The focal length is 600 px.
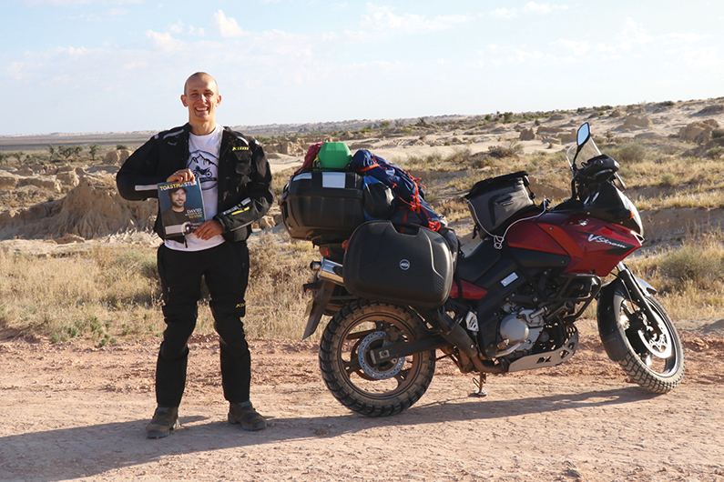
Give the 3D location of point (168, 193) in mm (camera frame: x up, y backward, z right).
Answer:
(293, -3674, -1183)

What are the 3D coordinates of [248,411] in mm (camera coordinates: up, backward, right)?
(-1139, -4000, -759)

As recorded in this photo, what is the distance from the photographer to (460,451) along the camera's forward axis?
352cm

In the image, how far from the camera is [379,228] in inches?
152

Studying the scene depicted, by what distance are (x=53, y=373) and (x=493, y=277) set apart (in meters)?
4.13

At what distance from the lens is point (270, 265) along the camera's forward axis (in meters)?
11.6

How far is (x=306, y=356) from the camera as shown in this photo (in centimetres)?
594

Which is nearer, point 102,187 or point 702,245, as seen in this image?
point 702,245

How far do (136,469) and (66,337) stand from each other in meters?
3.95

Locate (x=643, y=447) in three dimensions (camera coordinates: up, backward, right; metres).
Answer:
(-1.22, -3.52, 1.65)

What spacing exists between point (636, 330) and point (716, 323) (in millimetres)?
2698

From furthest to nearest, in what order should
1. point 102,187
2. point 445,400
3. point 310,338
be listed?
point 102,187
point 310,338
point 445,400

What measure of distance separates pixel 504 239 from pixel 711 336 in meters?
3.39

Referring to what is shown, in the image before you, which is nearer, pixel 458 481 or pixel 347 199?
pixel 458 481

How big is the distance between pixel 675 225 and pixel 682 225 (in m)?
0.18

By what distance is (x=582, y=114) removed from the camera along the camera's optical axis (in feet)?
222

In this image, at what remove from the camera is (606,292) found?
4668mm

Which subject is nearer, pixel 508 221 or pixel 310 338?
pixel 508 221

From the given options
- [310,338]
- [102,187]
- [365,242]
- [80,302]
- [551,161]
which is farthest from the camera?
[551,161]

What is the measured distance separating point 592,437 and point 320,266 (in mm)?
2017

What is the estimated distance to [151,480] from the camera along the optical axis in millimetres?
3168

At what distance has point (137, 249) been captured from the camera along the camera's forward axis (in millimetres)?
14461

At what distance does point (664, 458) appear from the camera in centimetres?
335
